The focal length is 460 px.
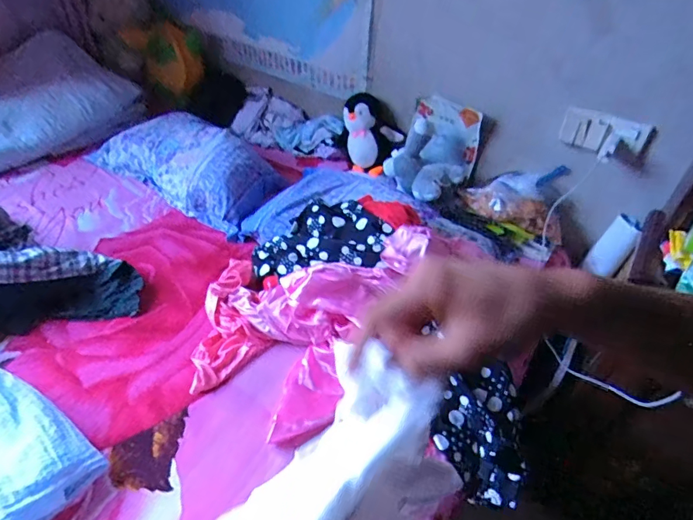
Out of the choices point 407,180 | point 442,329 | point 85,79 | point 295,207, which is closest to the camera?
point 442,329

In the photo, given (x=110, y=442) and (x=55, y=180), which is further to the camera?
(x=55, y=180)

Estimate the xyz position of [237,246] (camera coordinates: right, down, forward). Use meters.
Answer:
(-0.286, -0.036, 1.202)

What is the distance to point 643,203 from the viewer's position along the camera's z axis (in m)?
1.12

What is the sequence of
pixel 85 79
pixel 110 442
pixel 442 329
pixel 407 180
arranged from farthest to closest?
1. pixel 85 79
2. pixel 407 180
3. pixel 110 442
4. pixel 442 329

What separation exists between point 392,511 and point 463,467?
1.190 feet

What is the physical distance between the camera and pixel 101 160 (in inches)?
58.20

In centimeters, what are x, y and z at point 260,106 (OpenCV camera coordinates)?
(-31.4, -56.1, 166.8)

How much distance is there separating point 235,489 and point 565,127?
1066 mm

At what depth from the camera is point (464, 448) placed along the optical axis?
32.65 inches

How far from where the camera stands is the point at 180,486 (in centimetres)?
76.3

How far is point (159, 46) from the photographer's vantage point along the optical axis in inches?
67.26

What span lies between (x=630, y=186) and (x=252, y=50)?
1.25 metres

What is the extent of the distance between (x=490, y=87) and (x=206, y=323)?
106.6 cm

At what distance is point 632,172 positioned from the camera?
1.11 m

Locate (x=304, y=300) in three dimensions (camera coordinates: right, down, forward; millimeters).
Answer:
(-81, 76, 871)

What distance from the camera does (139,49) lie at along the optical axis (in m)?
1.73

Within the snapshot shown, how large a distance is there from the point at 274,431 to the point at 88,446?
0.30 m

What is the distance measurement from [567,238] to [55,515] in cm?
121.6

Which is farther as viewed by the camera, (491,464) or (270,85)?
(270,85)

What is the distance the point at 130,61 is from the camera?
1756 mm

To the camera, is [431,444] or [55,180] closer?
[431,444]

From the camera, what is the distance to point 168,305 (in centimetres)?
106.7
